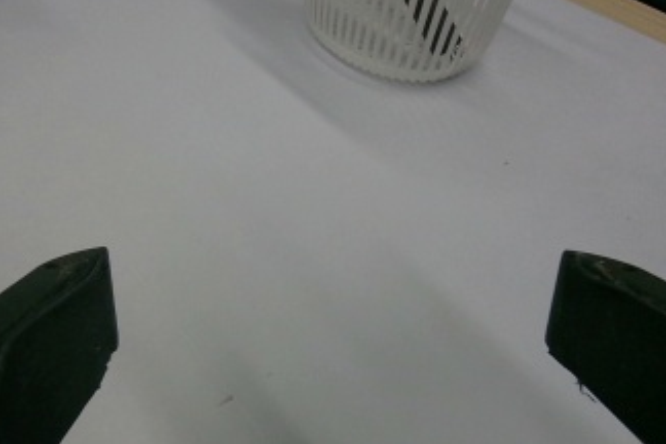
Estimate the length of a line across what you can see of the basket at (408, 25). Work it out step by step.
True span ~ 11.1 cm
Opposite edges: (313, 37), (494, 37)
Span in the image = 494 - 313 = 181 px
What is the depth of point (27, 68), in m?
0.275
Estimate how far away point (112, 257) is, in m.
0.203
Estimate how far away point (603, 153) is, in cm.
25.3
